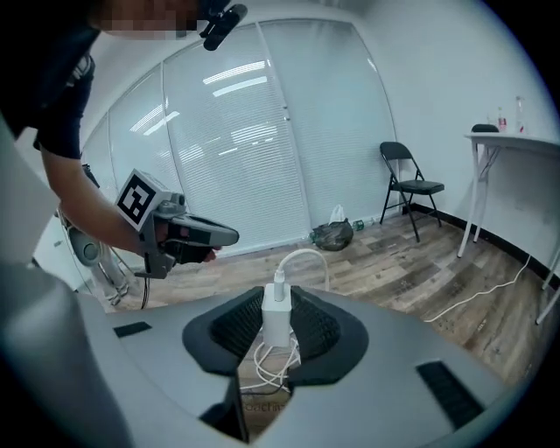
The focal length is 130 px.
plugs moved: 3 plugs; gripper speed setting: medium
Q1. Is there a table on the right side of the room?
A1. Yes, there is a table on the right side of the room.

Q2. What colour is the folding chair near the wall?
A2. Black

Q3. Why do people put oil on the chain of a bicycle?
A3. Oil reduces friction and helps keep the chain from rusting.

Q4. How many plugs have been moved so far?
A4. 3 plugs

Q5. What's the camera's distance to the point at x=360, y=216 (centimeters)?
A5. 127.7 cm.

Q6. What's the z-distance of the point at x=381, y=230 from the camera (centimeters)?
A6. 109.5 cm.

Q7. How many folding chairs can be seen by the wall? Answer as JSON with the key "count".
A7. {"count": 1}

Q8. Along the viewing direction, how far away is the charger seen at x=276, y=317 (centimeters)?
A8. 9.1 cm.

